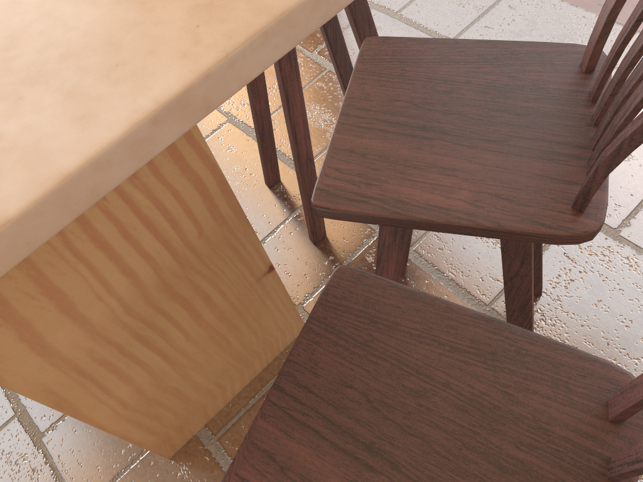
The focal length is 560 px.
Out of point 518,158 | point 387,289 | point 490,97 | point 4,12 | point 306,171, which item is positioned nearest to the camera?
point 4,12

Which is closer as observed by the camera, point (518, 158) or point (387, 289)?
point (387, 289)

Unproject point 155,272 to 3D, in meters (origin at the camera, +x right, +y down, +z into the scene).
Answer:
(-0.32, 0.06, 1.08)

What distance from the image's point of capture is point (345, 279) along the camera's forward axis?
787mm

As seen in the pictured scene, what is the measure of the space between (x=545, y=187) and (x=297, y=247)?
3.69 ft

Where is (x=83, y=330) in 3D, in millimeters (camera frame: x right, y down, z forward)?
(-443, 166, 1034)

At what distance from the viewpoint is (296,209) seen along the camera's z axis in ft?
6.34

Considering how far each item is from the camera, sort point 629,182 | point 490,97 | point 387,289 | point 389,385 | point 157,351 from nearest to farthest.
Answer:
point 389,385
point 387,289
point 490,97
point 157,351
point 629,182

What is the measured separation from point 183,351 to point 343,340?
0.68 metres

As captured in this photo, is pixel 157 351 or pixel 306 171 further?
pixel 306 171

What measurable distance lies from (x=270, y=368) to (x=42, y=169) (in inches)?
51.0

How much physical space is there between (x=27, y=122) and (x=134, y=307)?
0.68 meters

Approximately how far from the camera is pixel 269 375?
5.37ft

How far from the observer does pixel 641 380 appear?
56 cm

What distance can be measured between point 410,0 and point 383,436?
85.0 inches

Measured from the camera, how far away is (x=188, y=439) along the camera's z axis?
5.19ft

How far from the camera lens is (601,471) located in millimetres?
609

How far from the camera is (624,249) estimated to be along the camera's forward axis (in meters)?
1.64

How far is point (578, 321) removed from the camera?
155 cm

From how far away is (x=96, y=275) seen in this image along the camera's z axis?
98 cm

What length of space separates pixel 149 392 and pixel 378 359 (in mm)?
783

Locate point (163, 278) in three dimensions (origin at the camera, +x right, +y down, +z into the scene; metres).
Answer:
(-0.31, 0.08, 1.11)

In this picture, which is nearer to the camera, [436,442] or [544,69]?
[436,442]
